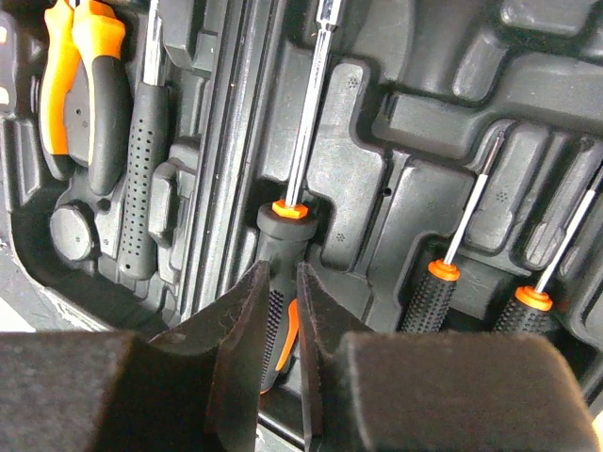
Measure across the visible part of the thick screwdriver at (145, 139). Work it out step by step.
Physical size: about 1.8 cm
Opposite edges: (129, 138), (166, 141)
Size in pixels = sqrt((166 - 129)^2 + (141 - 138)^2) = 37 px
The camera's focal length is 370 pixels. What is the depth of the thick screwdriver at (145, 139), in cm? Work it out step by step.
Distance from the camera = focal length * physical size / size in pixels = 370 * 1.8 / 37 = 18.0 cm
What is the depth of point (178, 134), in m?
0.184
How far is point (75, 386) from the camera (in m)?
0.031
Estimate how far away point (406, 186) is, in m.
0.130
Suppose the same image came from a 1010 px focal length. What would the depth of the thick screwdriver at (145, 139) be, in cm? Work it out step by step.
Distance from the camera = focal length * physical size / size in pixels = 1010 * 1.8 / 37 = 49.1 cm
